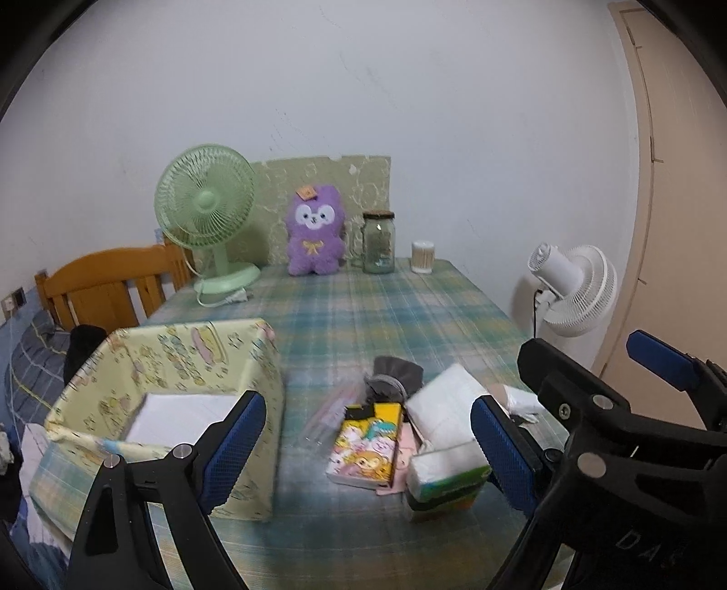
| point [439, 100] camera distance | 55.4 centimetres |
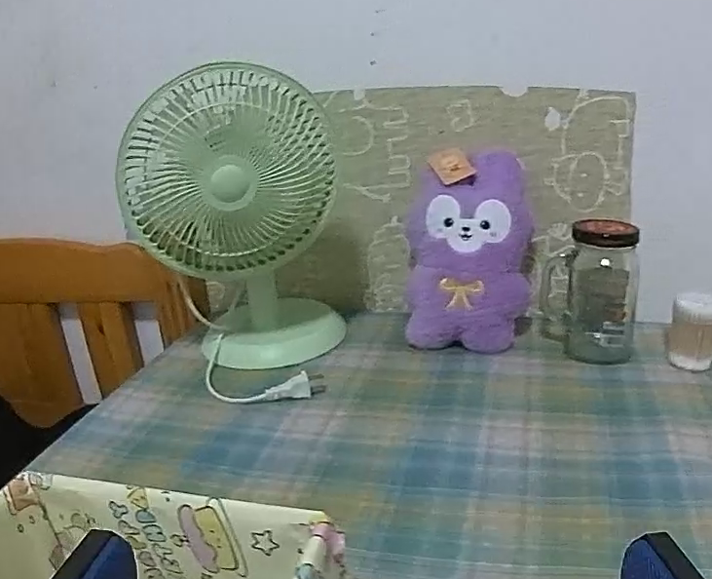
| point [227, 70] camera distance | 52.1 centimetres |
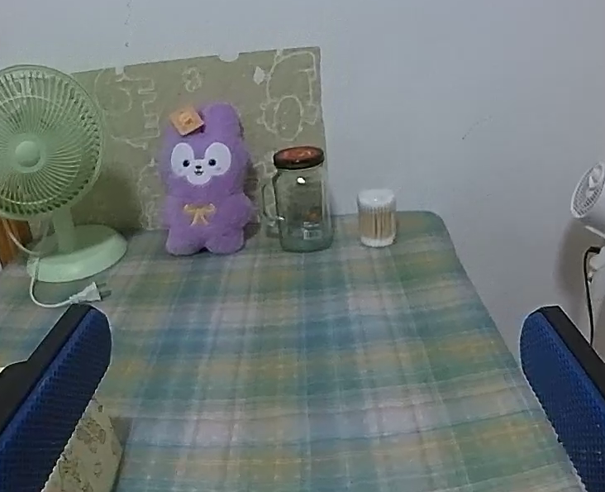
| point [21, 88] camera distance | 56.1 centimetres |
